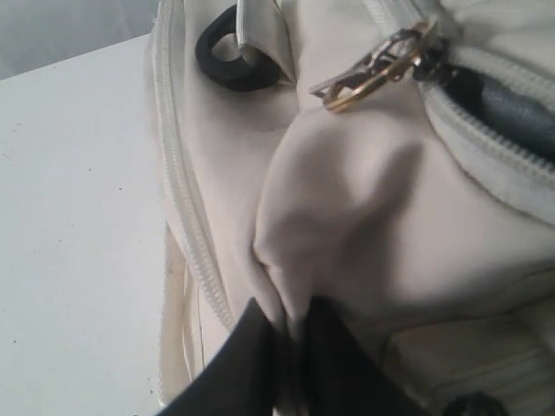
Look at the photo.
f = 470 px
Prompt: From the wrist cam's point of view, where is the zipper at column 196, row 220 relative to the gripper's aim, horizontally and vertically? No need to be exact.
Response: left: 26 mm, up: 23 mm

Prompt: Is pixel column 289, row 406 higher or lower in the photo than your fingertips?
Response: lower

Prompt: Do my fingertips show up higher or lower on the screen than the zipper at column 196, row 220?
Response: lower

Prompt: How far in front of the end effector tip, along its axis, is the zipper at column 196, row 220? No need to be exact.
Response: 19 mm

